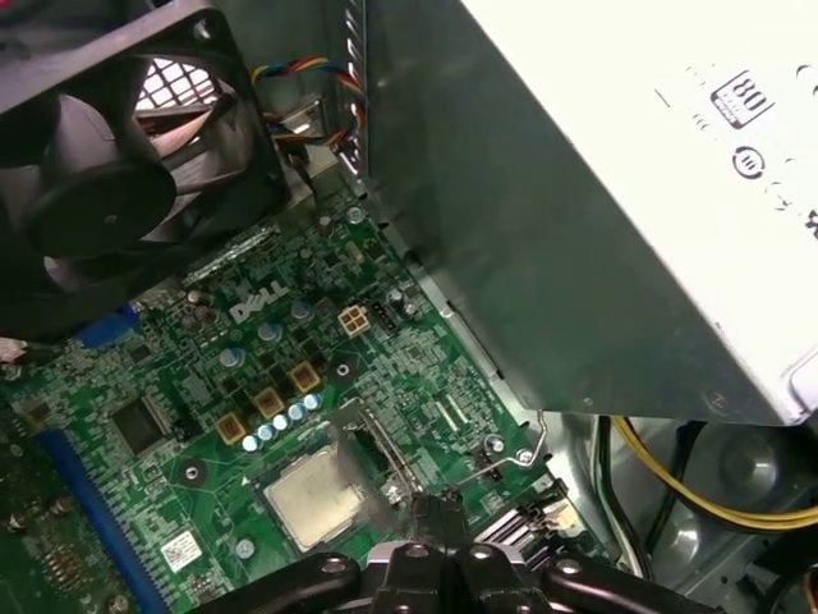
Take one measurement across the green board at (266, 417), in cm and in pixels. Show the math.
Real size: about 15.8 cm
Endpoints: (116, 518), (432, 307)
Size in the image = sqrt((432 - 116)^2 + (518 - 307)^2) = 380 px
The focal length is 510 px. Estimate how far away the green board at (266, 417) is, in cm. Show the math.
Depth = focal length * real size / size in the image = 510 * 15.8 / 380 = 21.2 cm
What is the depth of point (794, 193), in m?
0.093
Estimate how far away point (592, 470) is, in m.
0.216
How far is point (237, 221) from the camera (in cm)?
17.3
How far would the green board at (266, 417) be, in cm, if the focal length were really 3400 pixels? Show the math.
Depth = focal length * real size / size in the image = 3400 * 15.8 / 380 = 141.4 cm
